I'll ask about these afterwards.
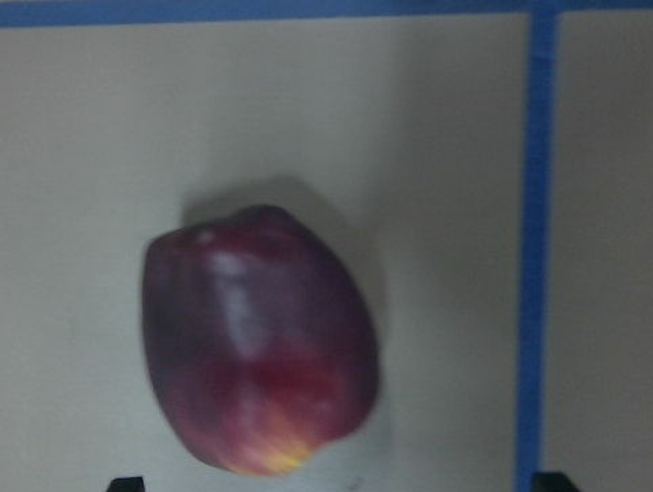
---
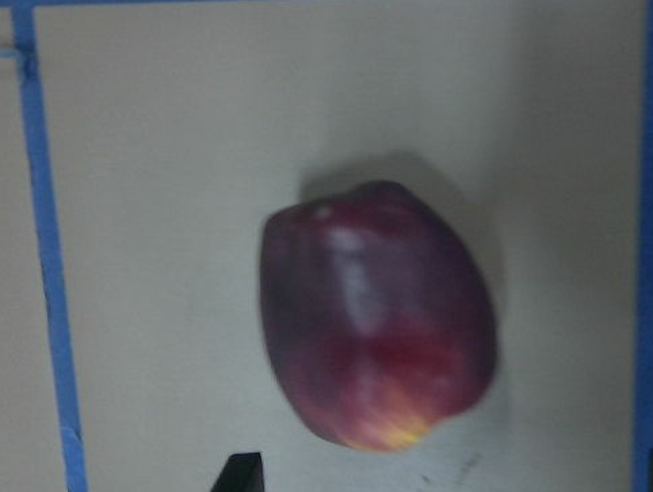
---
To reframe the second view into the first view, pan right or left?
right
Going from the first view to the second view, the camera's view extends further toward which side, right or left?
left
